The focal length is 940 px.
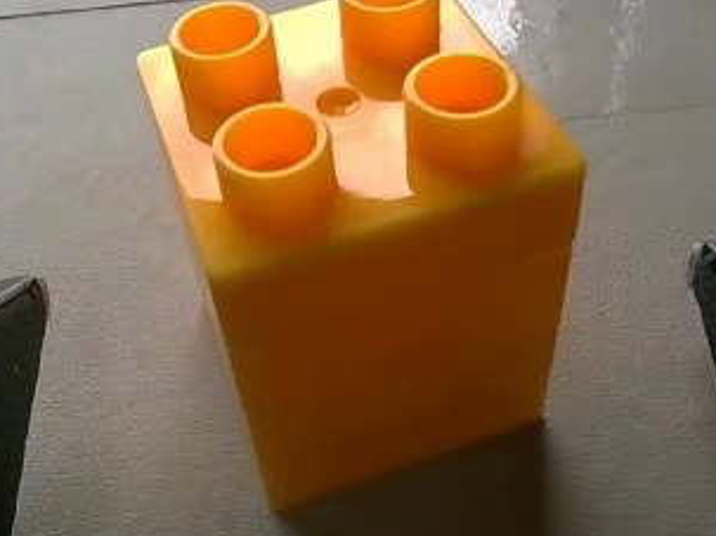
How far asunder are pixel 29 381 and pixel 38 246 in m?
0.034

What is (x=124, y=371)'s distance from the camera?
0.356 feet

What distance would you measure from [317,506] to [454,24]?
1.97 inches

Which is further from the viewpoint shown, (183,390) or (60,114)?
(60,114)

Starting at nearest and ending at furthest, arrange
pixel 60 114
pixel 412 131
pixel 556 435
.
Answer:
pixel 412 131, pixel 556 435, pixel 60 114

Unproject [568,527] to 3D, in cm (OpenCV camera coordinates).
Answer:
(2.0, 2.5, 9.3)

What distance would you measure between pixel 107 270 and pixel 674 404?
0.231ft

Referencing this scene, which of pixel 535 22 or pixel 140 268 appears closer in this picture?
pixel 140 268

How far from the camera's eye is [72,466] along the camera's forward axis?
10.0cm

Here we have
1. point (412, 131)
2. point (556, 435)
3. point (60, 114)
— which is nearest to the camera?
point (412, 131)

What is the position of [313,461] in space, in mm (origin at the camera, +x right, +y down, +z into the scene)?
(-5, 19, 92)

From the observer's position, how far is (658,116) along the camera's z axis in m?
0.135

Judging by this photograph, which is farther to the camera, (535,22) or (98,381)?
(535,22)

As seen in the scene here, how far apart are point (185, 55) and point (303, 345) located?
0.088 ft

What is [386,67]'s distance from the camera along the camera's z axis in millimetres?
85

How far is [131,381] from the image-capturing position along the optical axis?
0.353ft

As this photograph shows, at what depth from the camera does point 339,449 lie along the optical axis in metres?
0.092

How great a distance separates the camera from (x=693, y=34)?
14.7 cm

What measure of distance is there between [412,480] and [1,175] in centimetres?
7.9

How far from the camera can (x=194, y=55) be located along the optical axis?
0.259 feet

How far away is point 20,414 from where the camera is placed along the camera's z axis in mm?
93

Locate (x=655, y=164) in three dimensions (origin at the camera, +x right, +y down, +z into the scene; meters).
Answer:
(0.039, -0.014, 0.127)

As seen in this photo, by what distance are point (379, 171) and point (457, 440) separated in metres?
0.035
